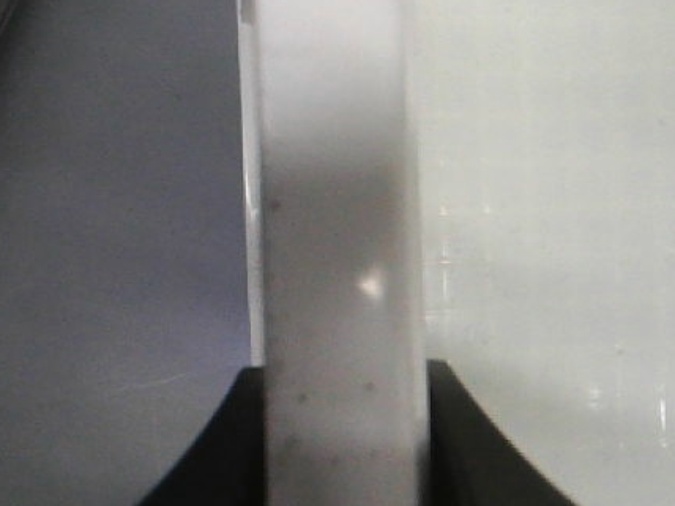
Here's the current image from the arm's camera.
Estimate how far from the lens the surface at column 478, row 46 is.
294 mm.
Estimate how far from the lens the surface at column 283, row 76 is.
89 mm.
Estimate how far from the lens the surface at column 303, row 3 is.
89 mm.
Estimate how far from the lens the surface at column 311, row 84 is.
89 mm.
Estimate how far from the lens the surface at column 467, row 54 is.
293 mm.
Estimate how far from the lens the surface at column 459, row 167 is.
295 mm.
